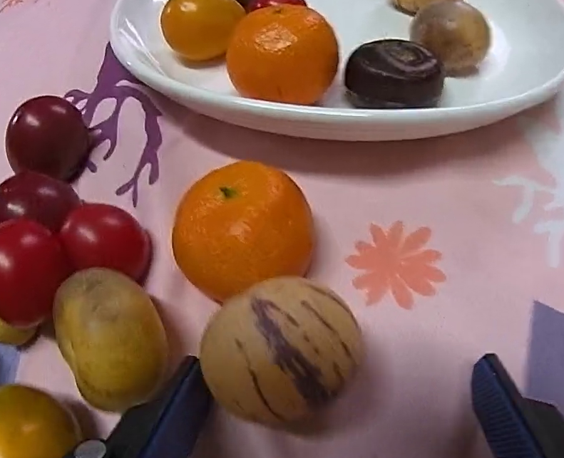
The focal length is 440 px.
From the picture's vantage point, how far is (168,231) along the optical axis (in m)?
0.15

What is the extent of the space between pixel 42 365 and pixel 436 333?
0.440 ft

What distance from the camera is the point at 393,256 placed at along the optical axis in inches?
5.64

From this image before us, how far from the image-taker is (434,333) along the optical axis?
12.7 cm

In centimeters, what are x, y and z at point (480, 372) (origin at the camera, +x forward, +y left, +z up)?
(10.3, -5.2, -3.8)

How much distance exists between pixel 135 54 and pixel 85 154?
0.168 ft

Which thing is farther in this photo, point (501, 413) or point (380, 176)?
point (380, 176)

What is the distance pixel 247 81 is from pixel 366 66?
47mm

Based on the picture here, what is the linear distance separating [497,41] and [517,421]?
0.21 m

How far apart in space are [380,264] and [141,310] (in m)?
0.08

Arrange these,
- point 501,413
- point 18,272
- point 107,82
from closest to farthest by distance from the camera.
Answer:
point 501,413, point 18,272, point 107,82

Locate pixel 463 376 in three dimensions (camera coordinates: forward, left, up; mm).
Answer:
(118, -54, -44)

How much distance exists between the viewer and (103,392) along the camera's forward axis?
0.10 m

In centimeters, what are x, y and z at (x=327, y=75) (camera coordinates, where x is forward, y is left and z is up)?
(16.4, -1.7, 6.1)

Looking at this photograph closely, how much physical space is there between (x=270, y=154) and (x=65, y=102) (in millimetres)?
95

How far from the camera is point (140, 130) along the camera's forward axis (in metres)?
0.18

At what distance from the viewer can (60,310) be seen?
0.11 metres

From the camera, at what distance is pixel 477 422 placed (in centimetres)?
10.9

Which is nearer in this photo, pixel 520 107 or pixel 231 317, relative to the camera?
pixel 231 317

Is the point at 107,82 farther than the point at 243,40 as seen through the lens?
Yes

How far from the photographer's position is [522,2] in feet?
0.71

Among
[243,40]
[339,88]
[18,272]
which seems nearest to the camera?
[18,272]

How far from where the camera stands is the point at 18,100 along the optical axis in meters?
0.23
